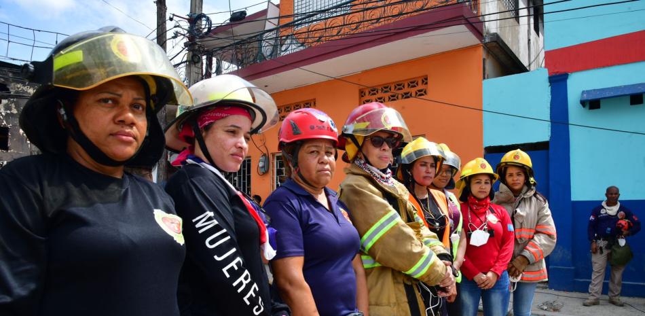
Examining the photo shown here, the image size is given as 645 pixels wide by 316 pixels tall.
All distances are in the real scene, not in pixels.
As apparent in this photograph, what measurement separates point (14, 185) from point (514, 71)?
11.0 m

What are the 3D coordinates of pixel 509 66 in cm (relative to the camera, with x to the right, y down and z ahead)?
(445, -218, 995)

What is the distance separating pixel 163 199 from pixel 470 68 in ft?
27.0

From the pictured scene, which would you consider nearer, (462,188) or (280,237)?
(280,237)

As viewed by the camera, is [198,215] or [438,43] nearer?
[198,215]

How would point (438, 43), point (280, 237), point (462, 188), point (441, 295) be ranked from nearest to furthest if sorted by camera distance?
point (280, 237) < point (441, 295) < point (462, 188) < point (438, 43)

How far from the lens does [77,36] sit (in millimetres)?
1380

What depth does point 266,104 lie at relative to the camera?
229cm

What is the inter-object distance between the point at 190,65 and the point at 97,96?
8.10m

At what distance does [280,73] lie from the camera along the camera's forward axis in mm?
10875

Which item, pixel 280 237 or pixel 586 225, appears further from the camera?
pixel 586 225

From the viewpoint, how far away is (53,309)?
45.6 inches

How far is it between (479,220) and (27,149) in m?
17.3

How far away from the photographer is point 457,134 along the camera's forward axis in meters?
8.62

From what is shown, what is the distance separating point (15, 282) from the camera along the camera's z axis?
108 cm

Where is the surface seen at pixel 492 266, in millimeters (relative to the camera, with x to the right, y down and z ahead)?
(1474, 941, 3625)

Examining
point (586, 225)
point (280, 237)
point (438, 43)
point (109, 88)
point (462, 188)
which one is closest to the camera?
point (109, 88)

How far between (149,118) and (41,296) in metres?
0.77

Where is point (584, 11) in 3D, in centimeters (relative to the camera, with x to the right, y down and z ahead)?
(473, -265, 755)

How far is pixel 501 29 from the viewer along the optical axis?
979 cm

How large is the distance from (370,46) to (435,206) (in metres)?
6.32

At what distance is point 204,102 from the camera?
1.90 metres

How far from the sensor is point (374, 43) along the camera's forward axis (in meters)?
8.97
